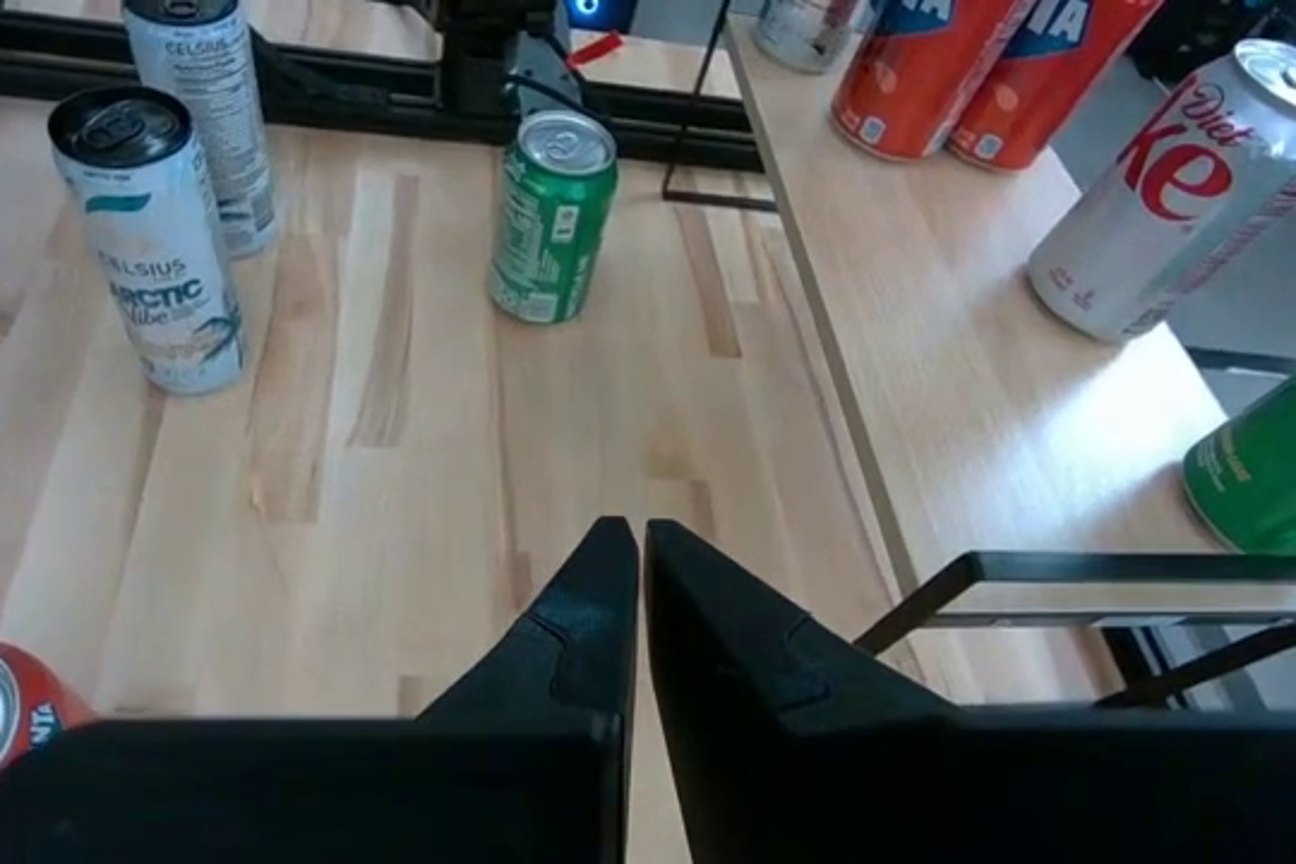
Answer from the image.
After turning the printed photo 180 degrees, which side of the silver can near 130,157 is the green can near 562,157 on, right or left?

Left

If the image centre were the origin and the x-axis pointed left, would the silver can near 130,157's x value be negative or positive?

Positive

